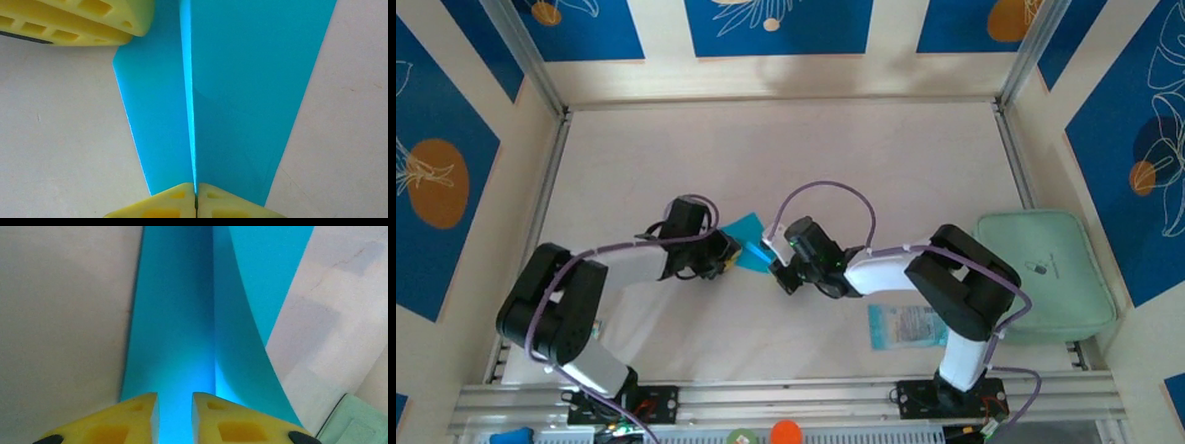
lateral/vertical alignment correction for the folded paper near <183, 313>
Answer in inches. No need to be exact.
Shift it 0 inches to the right and 1 inch up.
From where this photo was taken, how far away is the folded paper near <183, 313>? Answer in inches. No need to be exact.
It's 4 inches away.
